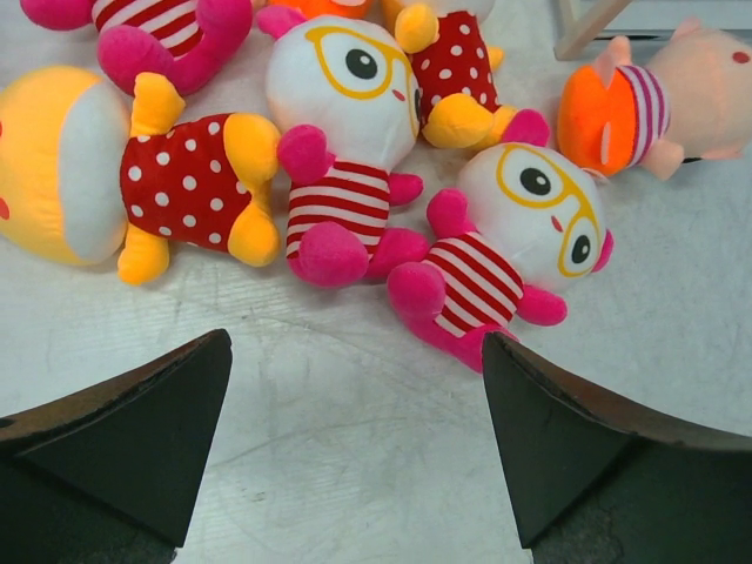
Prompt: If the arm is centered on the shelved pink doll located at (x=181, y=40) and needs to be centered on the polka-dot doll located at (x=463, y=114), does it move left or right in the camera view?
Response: right

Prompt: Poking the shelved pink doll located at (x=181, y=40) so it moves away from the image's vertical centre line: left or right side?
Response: right

